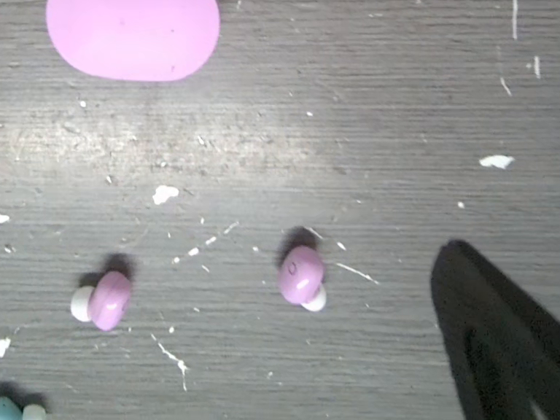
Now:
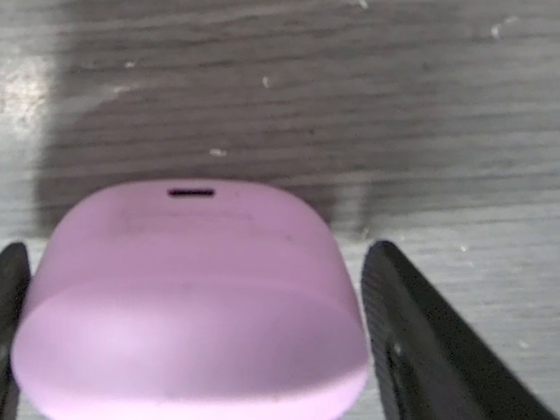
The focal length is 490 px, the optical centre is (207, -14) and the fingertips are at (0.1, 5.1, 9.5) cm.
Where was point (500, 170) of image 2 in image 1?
out of view
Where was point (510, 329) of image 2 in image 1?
[324, 84]
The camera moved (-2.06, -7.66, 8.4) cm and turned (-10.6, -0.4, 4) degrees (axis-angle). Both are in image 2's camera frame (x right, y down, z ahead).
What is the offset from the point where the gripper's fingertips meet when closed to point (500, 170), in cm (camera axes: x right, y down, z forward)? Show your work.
Same point in image 1: out of view, so can't triangulate
Depth ≈ 9.5 cm
Right of the camera ≈ 5.7 cm
Down from the camera ≈ 3.3 cm
From the fingertips = (right, down, depth) - fingertips = (5.7, 3.3, 9.5) - (0.1, 5.1, 9.5) = (5.6, -1.8, 0.0) cm
Between the fingers? no
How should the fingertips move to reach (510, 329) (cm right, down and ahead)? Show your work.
Same point in image 1: (324, 84)
Lens distortion: small
Corrected for the turn = (324, 84) rotated by (10.6, 0.4, -4) degrees = (329, -16)
Disparity in y = -16 - 329 = -345 px
Pixels from centre = -16 - (-14) = -2 px
Depth = (focal length × move down - pixels from centre × move ahead) / disparity = (490 × (-7.66) - (-2) × 8.4) / (-345) = (-3753.4 - (-16.8)) / (-345) = -3736.6 / (-345) = 10.8 cm
Right of the camera ≈ 6.7 cm
Down from the camera ≈ 7.1 cm
From the fingertips = (right, down, depth) - fingertips = (6.7, 7.1, 10.8) - (0.1, 5.1, 9.5) = (6.6, 2.0, 1.3) cm
Between the fingers? no
